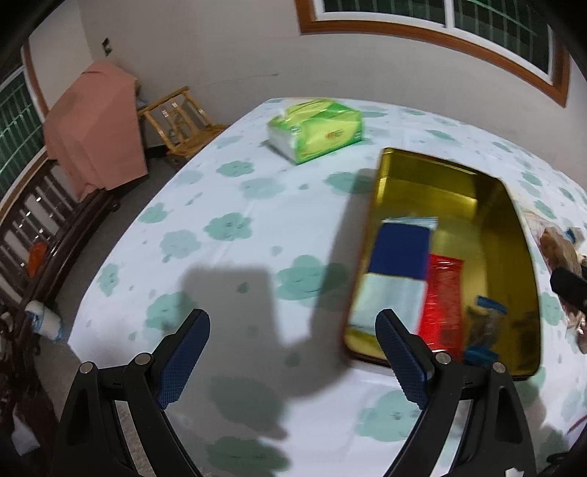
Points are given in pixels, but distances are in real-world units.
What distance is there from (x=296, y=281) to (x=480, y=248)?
21.5 centimetres

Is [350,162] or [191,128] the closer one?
[350,162]

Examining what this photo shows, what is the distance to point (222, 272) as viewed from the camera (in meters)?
0.227

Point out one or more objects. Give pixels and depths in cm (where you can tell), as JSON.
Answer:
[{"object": "wooden chair", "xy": [180, 121], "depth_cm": 128.5}, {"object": "cloud-print tablecloth", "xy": [220, 228], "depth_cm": 26.6}, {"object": "small blue-ended snack", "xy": [484, 323]}, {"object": "green tissue pack", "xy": [316, 130], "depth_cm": 29.6}, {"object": "red pack", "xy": [440, 297], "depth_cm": 15.8}, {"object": "tin", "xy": [514, 235]}]

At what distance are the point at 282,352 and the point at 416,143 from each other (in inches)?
15.32

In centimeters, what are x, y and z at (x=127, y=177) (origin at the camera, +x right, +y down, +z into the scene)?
(-137.3, -60.0, 143.8)

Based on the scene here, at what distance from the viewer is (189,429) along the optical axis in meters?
0.133

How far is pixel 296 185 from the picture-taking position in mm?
290

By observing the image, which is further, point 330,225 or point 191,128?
point 191,128

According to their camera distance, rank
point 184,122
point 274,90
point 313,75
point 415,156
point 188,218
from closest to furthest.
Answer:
1. point 415,156
2. point 188,218
3. point 313,75
4. point 274,90
5. point 184,122

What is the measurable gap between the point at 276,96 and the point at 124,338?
137.4cm

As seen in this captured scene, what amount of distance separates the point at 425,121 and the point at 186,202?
51.3cm

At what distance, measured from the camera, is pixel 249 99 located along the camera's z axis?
1.186 meters

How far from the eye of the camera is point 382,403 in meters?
0.133

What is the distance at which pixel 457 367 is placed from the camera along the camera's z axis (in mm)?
57

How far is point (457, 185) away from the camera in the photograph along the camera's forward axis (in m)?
0.229

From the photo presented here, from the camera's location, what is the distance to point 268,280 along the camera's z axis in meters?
0.213

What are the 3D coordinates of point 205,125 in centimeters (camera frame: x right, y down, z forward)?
(-64.2, -90.9, 139.6)
